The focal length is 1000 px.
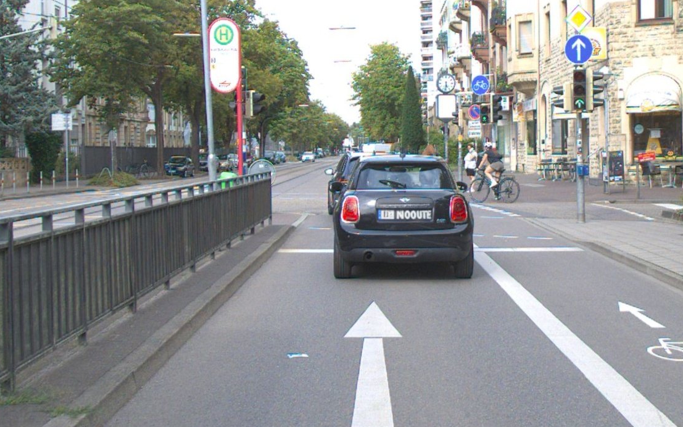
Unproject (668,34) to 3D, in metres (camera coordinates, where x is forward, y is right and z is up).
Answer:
(31.70, 10.68, 5.55)

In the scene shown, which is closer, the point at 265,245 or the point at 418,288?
the point at 418,288

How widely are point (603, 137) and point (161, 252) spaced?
27.3m

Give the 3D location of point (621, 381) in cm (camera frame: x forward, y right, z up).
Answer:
(652, 184, -105)

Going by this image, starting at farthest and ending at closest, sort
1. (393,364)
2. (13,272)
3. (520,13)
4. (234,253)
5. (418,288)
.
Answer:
(520,13) > (234,253) > (418,288) > (393,364) > (13,272)

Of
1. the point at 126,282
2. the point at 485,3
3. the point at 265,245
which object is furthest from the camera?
the point at 485,3

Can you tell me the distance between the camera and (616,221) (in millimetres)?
19640

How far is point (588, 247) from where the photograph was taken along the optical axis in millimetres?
15247

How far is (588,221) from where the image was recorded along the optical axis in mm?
20096

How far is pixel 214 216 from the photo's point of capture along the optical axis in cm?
1279

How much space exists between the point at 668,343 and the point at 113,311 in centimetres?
432

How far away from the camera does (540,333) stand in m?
8.23

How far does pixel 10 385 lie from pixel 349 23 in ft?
190

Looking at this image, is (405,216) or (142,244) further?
(405,216)

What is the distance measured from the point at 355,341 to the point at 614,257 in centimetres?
694

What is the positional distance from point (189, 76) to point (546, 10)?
35949 mm

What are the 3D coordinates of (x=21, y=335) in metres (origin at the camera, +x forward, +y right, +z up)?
(5.89, -1.83, -0.66)

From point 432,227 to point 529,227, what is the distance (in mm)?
8435

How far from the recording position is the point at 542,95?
152 feet

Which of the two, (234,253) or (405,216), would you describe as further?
(234,253)

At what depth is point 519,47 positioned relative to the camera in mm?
47251

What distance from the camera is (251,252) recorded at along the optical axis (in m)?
13.5

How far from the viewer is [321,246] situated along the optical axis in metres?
15.7
